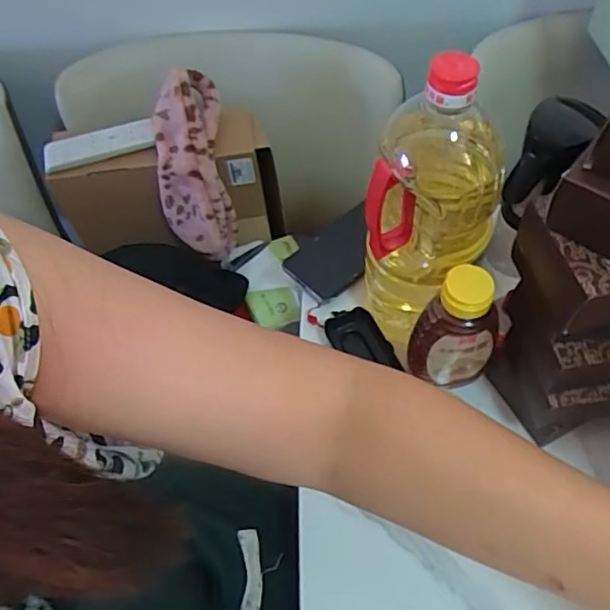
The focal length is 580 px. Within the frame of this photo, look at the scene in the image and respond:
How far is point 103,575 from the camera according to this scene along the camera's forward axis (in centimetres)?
25.0

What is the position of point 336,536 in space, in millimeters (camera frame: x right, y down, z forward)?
(27, 198, 499)

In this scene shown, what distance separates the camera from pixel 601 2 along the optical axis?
2.301 feet

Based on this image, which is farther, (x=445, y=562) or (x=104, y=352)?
(x=445, y=562)

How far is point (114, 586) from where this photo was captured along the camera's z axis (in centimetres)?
25.2

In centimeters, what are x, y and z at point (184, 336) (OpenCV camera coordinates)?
(-6.1, 1.6, 29.5)

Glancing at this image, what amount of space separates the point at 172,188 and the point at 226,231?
0.09 m

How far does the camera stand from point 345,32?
0.82 m

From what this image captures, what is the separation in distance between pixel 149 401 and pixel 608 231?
29.6 centimetres

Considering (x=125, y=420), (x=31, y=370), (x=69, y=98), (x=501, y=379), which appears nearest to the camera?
(x=31, y=370)

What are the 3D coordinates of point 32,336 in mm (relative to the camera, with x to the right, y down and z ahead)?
(-115, 13, 247)

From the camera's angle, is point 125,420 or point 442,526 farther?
point 442,526

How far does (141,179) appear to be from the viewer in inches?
28.04

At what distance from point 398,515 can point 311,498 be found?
188 mm

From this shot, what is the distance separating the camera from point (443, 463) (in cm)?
30.9

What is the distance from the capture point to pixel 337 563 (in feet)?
1.62

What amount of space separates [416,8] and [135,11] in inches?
15.52

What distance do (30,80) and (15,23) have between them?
9.08 inches

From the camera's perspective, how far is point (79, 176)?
713 millimetres

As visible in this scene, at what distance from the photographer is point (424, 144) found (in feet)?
1.62

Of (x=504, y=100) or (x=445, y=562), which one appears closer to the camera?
(x=445, y=562)

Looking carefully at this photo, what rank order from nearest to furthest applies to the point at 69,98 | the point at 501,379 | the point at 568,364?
the point at 568,364
the point at 501,379
the point at 69,98

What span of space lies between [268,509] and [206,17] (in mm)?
652
